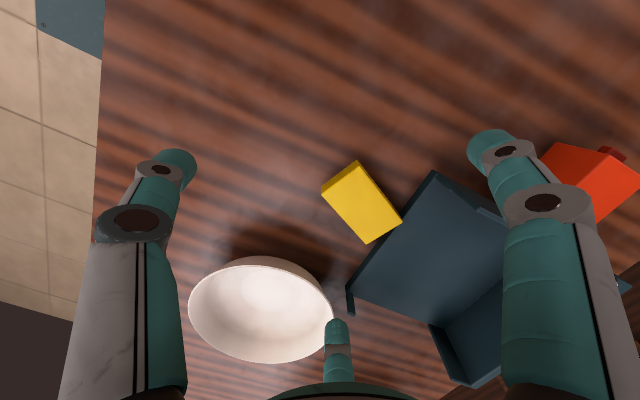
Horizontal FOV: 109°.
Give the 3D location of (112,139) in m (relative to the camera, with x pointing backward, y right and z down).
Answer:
(-0.243, -0.218, -0.063)

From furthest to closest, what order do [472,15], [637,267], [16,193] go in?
[16,193] > [637,267] > [472,15]

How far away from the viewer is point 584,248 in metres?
0.06

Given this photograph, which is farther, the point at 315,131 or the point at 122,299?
the point at 315,131

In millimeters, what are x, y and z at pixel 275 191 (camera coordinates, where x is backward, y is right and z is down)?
(-266, -51, -10)

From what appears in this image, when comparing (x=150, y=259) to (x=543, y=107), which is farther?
(x=543, y=107)

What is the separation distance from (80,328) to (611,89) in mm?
386

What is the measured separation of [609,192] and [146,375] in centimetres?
32.7

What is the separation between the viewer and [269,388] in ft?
1.49

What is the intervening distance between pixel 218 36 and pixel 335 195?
0.18 meters

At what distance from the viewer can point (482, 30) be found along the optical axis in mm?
196

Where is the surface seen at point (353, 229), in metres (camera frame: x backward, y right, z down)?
(-0.260, 0.038, 0.033)

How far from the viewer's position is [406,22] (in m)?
0.20

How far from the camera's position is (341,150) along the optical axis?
0.799ft

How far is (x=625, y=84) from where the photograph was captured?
0.21 metres

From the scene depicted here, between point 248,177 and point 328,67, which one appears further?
point 248,177

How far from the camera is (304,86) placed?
218 mm

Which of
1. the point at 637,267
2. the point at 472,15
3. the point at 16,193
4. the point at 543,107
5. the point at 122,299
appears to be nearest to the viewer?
the point at 122,299

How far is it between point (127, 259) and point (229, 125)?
19.3 centimetres

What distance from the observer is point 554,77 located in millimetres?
210

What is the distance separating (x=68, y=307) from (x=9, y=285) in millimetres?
370

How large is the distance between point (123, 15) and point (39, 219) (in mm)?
1855

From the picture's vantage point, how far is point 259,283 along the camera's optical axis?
0.32 metres
